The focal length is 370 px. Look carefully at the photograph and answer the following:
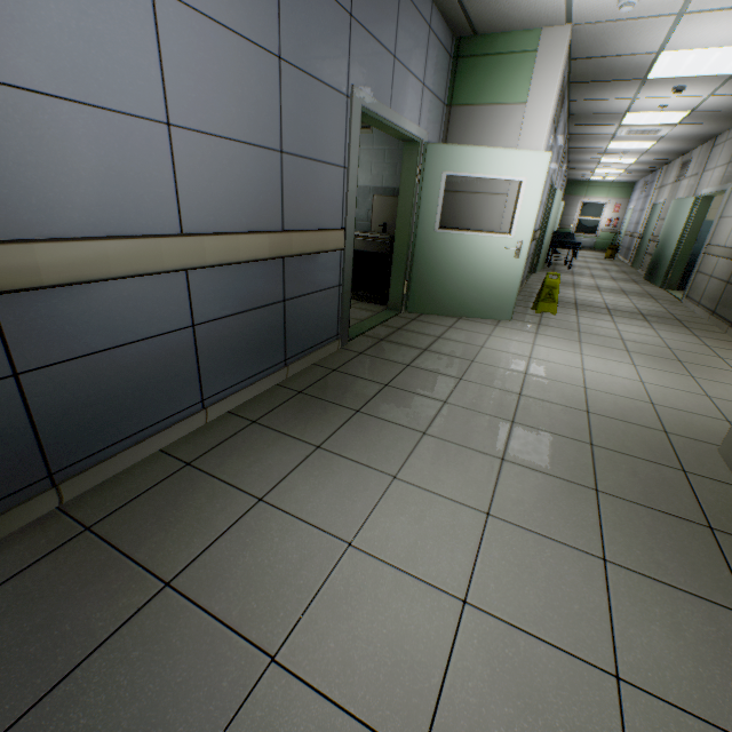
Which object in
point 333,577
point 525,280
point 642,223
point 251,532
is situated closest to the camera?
point 333,577

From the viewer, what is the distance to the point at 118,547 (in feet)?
4.89

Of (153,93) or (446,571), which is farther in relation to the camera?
(153,93)

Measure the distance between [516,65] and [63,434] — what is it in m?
5.62

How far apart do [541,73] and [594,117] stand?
436cm

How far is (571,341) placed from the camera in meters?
4.50

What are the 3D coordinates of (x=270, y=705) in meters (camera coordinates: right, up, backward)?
(-0.28, -0.98, -1.06)

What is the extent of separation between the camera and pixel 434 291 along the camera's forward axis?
4.92m

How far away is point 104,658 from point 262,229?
7.21 ft

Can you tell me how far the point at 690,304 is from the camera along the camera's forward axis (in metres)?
6.98

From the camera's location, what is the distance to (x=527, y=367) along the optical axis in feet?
11.8

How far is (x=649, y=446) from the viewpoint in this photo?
96.9 inches

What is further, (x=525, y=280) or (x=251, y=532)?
(x=525, y=280)

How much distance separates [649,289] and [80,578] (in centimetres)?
1098

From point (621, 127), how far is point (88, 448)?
10.6 m

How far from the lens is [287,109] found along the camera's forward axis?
233 cm

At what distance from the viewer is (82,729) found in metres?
0.99

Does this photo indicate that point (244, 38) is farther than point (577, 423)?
No

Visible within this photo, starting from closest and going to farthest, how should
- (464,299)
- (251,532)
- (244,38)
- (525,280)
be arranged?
1. (251,532)
2. (244,38)
3. (464,299)
4. (525,280)

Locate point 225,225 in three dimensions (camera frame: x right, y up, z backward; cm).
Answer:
(-81, 81, -212)

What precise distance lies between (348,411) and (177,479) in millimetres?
1140

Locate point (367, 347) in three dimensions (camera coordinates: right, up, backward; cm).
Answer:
(2, 20, -380)

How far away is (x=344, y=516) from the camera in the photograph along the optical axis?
1.72 metres
